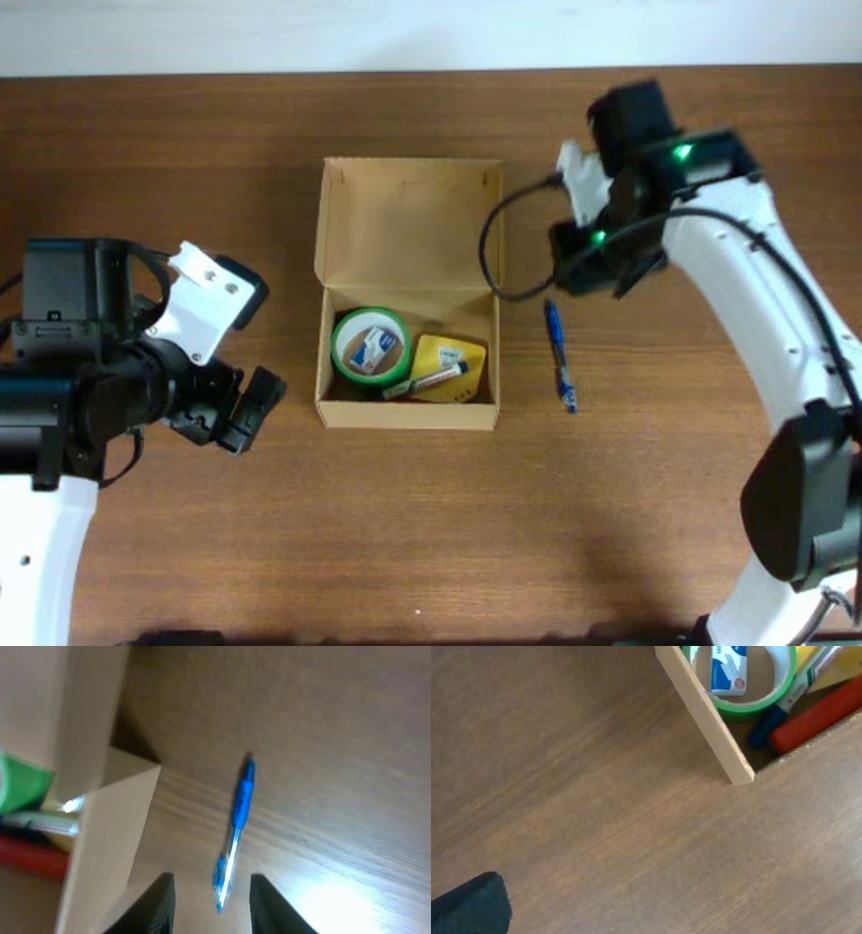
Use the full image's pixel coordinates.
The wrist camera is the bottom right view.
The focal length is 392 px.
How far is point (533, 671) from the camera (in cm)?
34.6
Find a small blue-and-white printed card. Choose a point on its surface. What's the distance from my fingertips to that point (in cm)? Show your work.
Where the fingertips would meet: pixel (699, 891), depth: about 9.5 cm
Small blue-and-white printed card: pixel (729, 665), depth: about 33.2 cm
Ahead = object depth - fingertip depth = 33.2 - 9.5 = 23.7 cm
Right of the fingertips: about 2.3 cm
Down from the fingertips: about -10.7 cm
Straight-line distance = sqrt(ahead^2 + right^2 + down^2) = sqrt(23.7^2 + 2.3^2 + (-10.7)^2) = 26.1 cm
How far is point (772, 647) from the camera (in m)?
0.334
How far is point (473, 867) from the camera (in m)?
0.328
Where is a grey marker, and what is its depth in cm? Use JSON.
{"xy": [829, 646], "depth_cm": 32.8}
